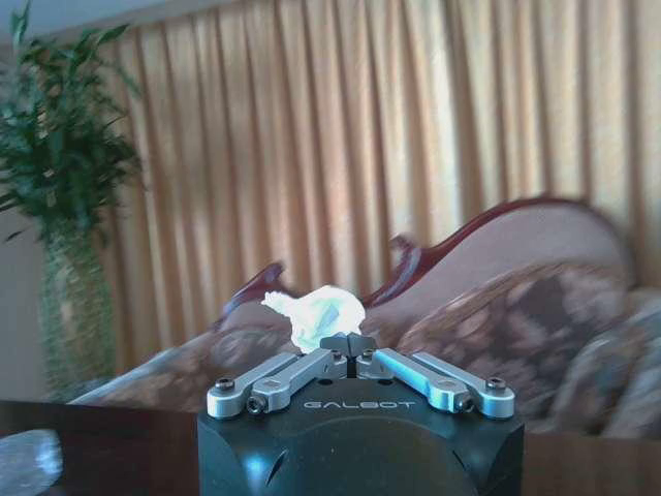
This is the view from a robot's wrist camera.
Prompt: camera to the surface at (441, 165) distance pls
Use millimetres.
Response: Approximately 2028 millimetres.

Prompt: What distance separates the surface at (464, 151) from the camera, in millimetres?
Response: Approximately 2025 millimetres.

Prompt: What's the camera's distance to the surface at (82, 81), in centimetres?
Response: Approximately 190.7 centimetres.

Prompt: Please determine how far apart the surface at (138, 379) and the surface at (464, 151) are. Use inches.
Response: Approximately 69.0 inches.

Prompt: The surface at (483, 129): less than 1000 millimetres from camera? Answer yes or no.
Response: No.

